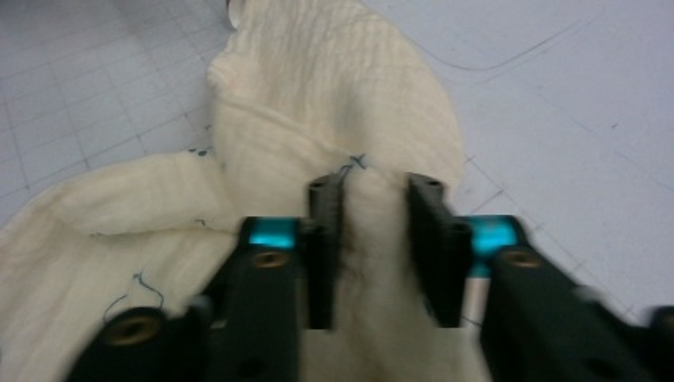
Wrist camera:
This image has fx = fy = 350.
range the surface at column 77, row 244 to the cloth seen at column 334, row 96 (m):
0.10
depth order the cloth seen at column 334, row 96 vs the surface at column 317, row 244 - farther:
cloth seen at column 334, row 96
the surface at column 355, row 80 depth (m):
0.13
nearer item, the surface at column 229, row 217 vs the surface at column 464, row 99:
surface at column 229, row 217
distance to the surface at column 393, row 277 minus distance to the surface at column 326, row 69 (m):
-0.05
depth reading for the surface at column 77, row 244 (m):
0.12
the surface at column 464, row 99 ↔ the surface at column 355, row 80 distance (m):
0.07
